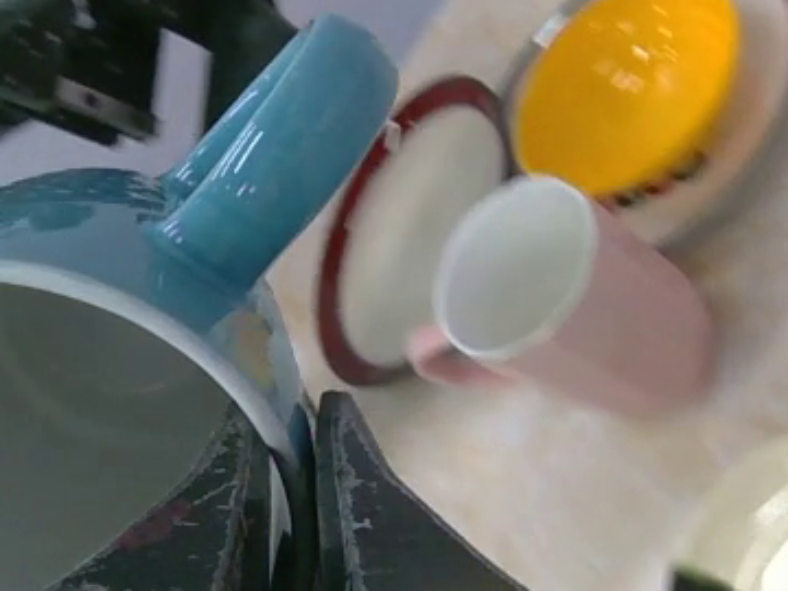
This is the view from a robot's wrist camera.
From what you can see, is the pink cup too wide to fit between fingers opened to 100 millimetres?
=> No
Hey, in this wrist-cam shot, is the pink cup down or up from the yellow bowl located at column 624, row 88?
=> Down
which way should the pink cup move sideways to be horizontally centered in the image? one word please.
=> Left
